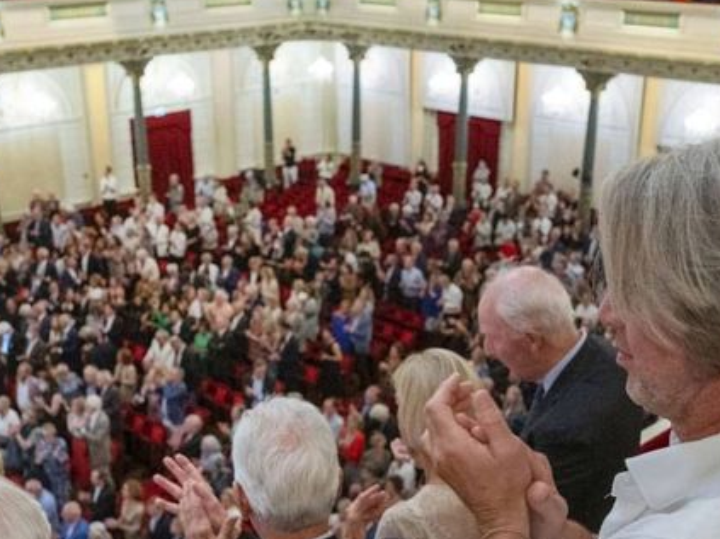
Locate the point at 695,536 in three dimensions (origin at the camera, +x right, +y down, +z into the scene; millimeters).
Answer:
(370, 297, 1075)

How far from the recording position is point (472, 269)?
1297 centimetres

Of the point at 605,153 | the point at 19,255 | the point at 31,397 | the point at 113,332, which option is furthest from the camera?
the point at 605,153

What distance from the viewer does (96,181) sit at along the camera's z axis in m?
21.2

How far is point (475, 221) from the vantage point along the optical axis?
55.2ft

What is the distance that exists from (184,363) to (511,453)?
31.8ft

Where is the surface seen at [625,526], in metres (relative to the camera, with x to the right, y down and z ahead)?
(0.35, 0.34, 1.28)

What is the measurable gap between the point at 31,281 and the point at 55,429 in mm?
4615

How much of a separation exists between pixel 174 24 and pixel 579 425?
57.1 ft

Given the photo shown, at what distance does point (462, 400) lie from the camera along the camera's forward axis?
1676 millimetres

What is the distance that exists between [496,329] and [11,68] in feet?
51.5

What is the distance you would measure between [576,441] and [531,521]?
3.50ft

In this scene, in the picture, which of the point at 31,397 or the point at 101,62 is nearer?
the point at 31,397

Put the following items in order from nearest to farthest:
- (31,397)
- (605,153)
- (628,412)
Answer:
(628,412) → (31,397) → (605,153)

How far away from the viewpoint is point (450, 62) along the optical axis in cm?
2232

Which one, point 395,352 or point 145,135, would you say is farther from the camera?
point 145,135

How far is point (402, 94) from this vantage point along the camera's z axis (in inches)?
928

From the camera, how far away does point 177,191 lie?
60.4ft

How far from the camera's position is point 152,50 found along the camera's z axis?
18.7 metres

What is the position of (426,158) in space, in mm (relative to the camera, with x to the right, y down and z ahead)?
(1549, -2573, 23588)

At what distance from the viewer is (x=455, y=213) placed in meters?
17.7

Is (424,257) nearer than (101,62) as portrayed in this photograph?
Yes

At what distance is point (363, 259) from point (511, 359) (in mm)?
10815
